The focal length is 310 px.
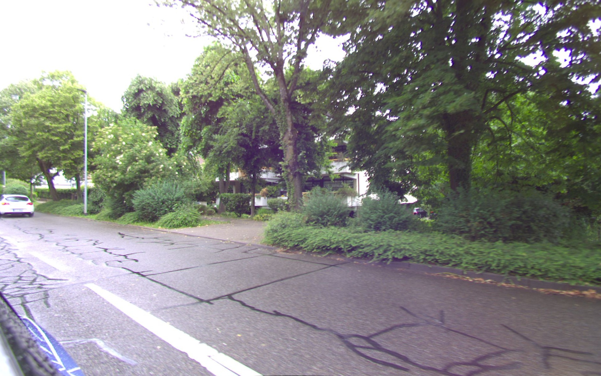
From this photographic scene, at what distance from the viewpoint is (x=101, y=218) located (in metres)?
18.5

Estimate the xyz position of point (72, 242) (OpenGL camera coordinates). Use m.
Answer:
(-7.05, -1.71, -9.87)

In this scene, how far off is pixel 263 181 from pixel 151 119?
12.4 m

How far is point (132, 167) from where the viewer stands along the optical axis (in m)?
16.6

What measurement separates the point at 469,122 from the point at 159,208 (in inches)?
554

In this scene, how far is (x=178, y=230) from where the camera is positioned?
1398 cm

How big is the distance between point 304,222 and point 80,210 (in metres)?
20.7

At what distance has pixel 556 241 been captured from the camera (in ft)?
20.9

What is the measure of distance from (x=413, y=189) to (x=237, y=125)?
1069 cm

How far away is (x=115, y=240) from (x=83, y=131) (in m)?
19.0

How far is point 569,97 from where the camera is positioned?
1175 centimetres

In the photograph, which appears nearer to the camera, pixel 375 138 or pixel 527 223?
pixel 527 223

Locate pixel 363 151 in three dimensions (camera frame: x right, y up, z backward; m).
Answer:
(2.98, 1.52, -13.73)

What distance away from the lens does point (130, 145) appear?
56.9 feet

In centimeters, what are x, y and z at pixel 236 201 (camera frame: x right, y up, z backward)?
(-357, -84, -1879)

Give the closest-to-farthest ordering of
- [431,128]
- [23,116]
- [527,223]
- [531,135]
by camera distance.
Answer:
[431,128], [527,223], [531,135], [23,116]

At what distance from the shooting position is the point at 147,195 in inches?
632

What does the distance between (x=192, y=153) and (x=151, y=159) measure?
8.46 metres

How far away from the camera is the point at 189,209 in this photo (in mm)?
15561

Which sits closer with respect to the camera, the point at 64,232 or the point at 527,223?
the point at 527,223

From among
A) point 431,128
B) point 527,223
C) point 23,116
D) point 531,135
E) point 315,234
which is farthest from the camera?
point 23,116

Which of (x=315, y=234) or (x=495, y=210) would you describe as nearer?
(x=495, y=210)

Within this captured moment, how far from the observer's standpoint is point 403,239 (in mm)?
7053
